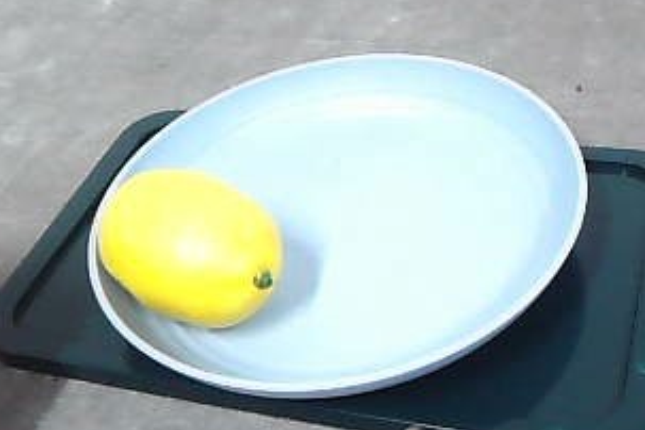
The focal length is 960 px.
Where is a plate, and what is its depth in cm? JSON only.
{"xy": [420, 182], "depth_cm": 41.6}
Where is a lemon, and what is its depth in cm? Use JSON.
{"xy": [188, 241], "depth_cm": 33.9}
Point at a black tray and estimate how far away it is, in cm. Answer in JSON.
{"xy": [560, 388], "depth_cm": 33.8}
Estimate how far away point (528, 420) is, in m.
0.329
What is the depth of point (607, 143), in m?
0.441
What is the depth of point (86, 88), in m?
0.524
